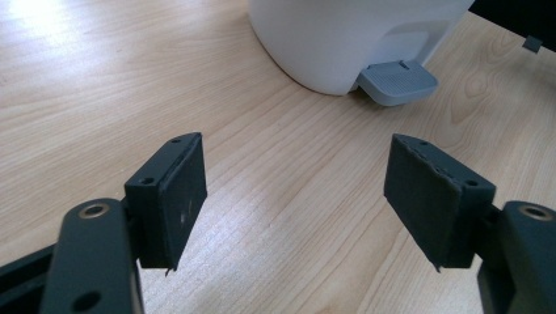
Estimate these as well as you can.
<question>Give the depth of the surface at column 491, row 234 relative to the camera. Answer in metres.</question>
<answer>The surface at column 491, row 234 has a depth from the camera of 0.070 m.</answer>
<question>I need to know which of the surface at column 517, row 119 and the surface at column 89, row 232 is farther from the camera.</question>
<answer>When the surface at column 517, row 119 and the surface at column 89, row 232 are compared by camera distance, the farther is the surface at column 517, row 119.</answer>
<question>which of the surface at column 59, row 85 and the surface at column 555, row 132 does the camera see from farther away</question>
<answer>Ranking the surface at column 59, row 85 and the surface at column 555, row 132 by depth, the farther comes out as the surface at column 555, row 132.</answer>
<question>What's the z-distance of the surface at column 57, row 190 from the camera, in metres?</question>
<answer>The range from the camera to the surface at column 57, row 190 is 0.162 m.</answer>
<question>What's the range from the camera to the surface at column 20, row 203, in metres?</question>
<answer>Looking through the camera, the surface at column 20, row 203 is about 0.155 m away.</answer>
